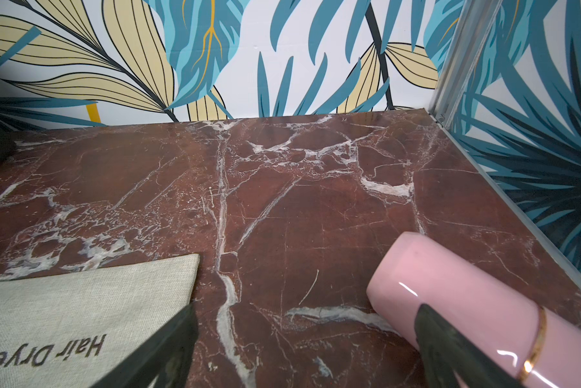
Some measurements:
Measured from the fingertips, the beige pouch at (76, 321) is 219 mm away.
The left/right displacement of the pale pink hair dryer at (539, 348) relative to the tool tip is 116 mm right.
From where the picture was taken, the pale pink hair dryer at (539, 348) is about 108 mm away.
